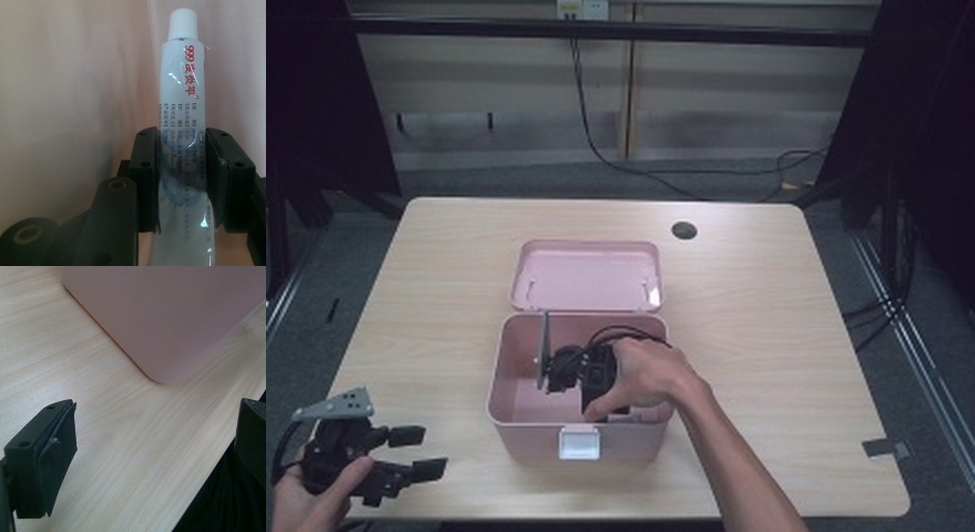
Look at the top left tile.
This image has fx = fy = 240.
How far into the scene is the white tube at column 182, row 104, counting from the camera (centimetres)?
8.8 centimetres
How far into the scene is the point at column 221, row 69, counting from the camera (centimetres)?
12.3 centimetres
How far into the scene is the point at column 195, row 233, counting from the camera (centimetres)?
9.3 centimetres
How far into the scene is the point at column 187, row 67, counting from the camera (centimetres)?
8.6 centimetres
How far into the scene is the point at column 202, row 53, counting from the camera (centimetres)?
8.6 centimetres
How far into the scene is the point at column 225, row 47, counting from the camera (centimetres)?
11.9 centimetres
